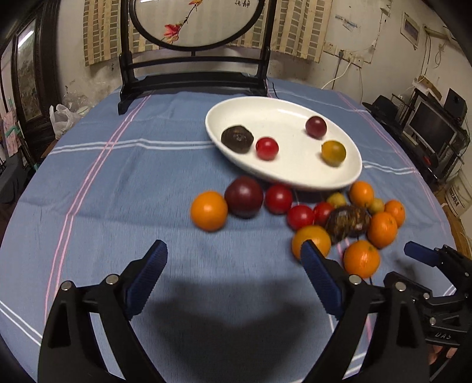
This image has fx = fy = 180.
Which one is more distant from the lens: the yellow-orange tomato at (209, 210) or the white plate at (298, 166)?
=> The white plate
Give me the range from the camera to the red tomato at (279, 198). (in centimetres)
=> 18.4 centimetres
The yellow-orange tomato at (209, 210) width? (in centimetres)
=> 3.4 centimetres
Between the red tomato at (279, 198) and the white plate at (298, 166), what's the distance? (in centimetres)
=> 8.7 centimetres
